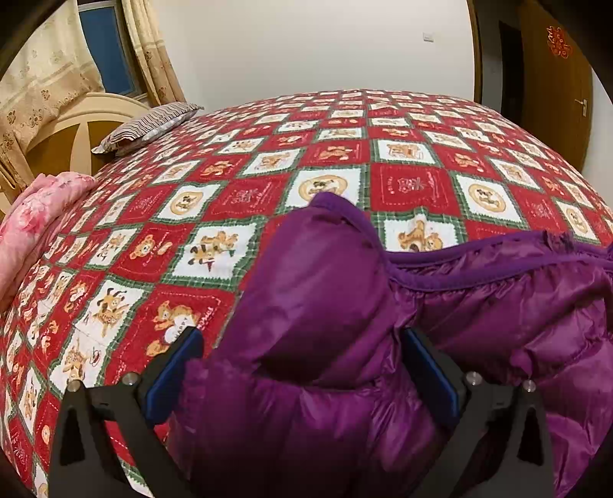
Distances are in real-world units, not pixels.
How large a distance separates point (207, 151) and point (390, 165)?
381 mm

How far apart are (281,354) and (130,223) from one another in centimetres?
34.4

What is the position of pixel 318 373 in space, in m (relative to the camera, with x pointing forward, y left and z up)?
(0.084, -0.007, -0.044)

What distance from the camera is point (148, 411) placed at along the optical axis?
0.051m

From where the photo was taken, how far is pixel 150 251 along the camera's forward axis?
23.6cm

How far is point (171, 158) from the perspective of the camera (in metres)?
0.472

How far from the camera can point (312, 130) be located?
40.6cm

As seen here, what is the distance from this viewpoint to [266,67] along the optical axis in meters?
1.407

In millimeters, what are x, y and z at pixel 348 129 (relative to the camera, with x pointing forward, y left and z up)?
(384, -92, 247)

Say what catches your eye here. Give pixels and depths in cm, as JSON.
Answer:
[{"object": "bedspread", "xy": [238, 199], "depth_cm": 27.1}]

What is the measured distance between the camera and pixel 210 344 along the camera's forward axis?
0.146m

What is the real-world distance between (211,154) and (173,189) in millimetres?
129

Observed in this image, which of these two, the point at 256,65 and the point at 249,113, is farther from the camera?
the point at 256,65

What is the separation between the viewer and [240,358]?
0.074 m

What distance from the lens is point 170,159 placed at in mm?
467

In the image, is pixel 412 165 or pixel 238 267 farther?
pixel 412 165
